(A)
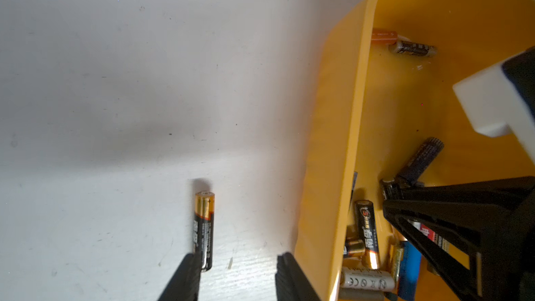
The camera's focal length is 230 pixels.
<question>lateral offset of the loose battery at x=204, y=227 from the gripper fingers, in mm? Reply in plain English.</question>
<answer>Roughly 24 mm left.</answer>
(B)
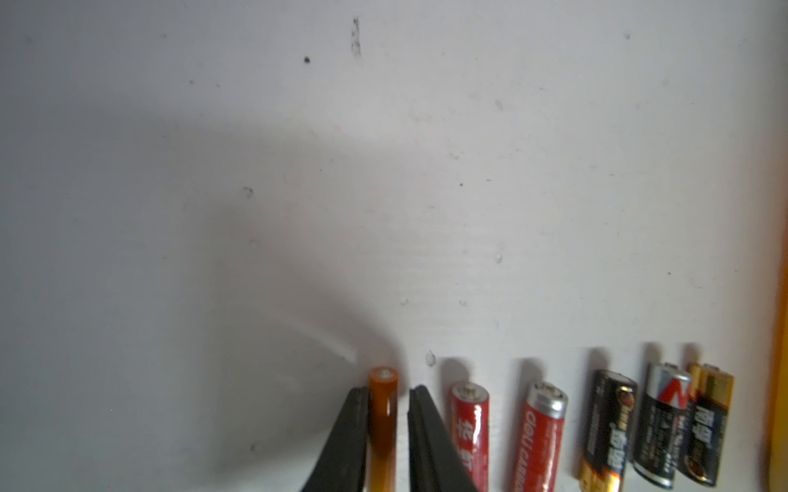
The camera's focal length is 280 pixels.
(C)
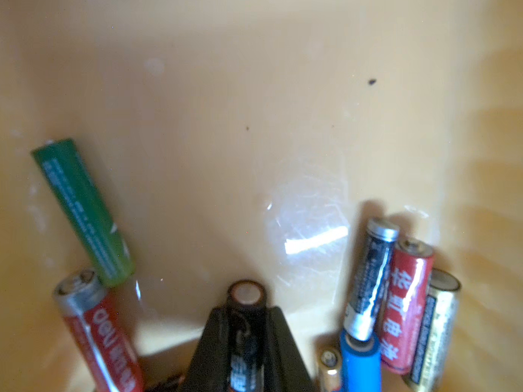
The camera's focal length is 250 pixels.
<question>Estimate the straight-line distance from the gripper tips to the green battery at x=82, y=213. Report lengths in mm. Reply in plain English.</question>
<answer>About 66 mm straight-line.</answer>
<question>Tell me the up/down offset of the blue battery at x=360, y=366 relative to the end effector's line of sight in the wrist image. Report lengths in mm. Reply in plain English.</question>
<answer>It's 14 mm down.</answer>
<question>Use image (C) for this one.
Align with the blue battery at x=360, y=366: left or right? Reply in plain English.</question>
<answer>Right!</answer>
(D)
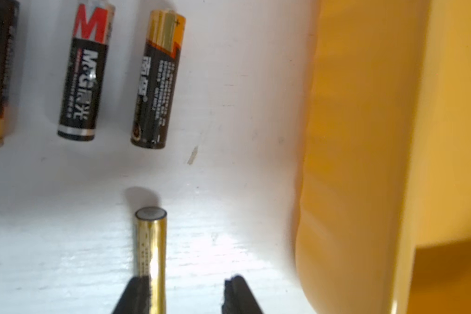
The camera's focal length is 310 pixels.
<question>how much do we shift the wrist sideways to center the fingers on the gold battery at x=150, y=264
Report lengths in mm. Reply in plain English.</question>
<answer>Maybe 15 mm left.</answer>
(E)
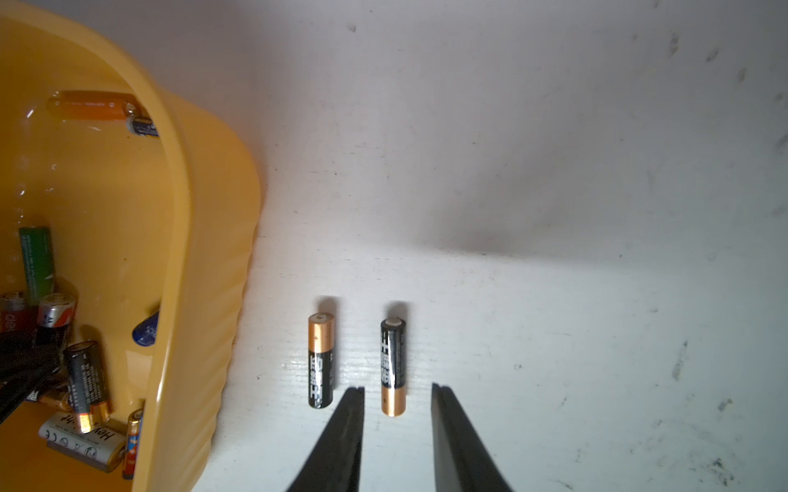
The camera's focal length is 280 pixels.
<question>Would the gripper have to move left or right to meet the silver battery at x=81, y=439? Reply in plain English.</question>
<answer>Left, I think.</answer>
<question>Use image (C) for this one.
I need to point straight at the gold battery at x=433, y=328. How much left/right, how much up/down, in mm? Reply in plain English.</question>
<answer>I'd say 67 mm right and 0 mm down.</answer>
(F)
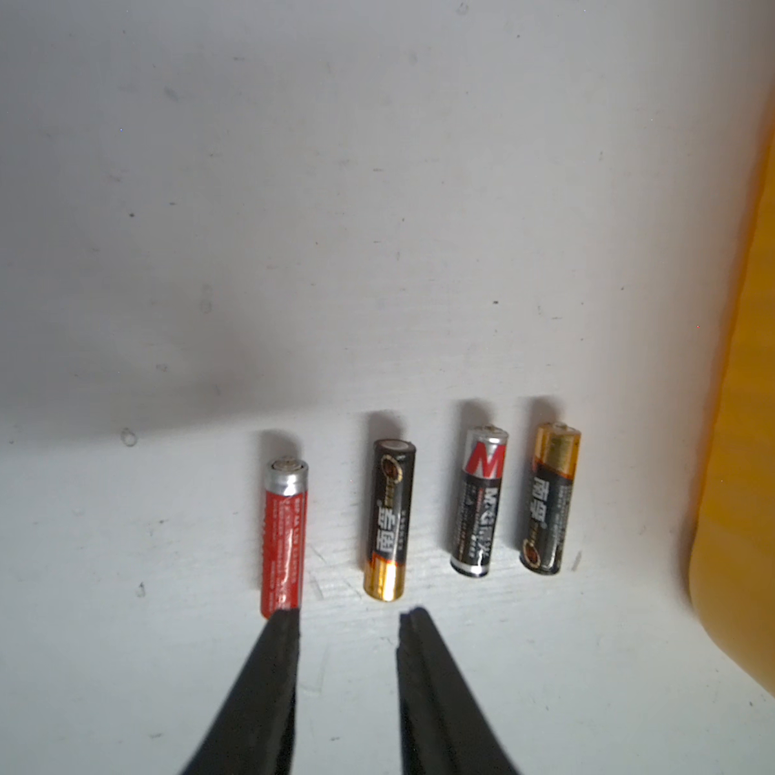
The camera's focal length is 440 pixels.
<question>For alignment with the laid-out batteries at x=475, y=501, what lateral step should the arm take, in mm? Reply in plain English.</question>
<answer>Probably 41 mm right.</answer>
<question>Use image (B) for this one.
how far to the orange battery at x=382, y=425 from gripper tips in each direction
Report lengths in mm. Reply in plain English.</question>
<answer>That's 3 mm left, 1 mm down and 9 mm back.</answer>
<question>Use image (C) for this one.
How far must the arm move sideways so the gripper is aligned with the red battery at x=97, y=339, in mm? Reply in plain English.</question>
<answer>Probably 48 mm left.</answer>
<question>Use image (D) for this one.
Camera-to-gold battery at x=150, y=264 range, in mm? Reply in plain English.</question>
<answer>Looks like 123 mm.</answer>
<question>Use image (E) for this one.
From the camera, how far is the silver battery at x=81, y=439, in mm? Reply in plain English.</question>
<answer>Maybe 166 mm.</answer>
